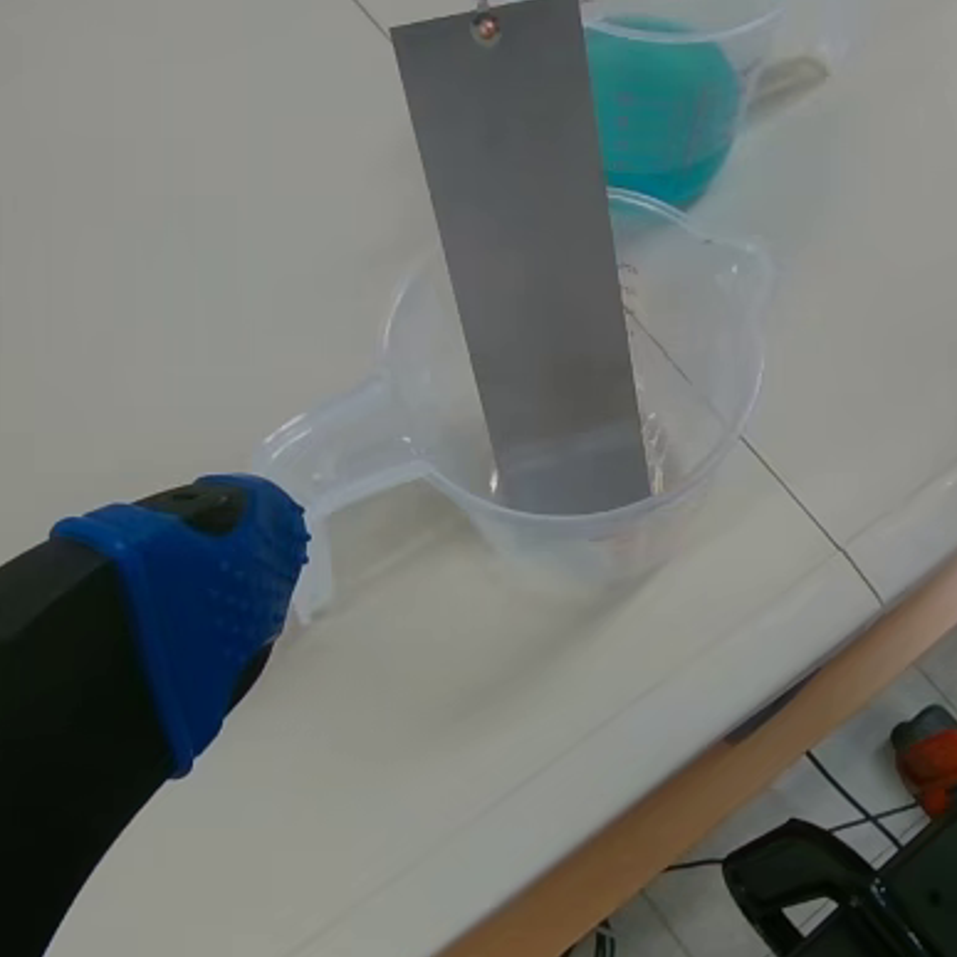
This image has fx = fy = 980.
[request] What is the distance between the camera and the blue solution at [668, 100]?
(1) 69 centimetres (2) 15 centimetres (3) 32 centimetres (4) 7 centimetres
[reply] 3
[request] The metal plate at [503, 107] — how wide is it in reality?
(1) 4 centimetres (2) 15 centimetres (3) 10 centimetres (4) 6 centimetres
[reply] 1
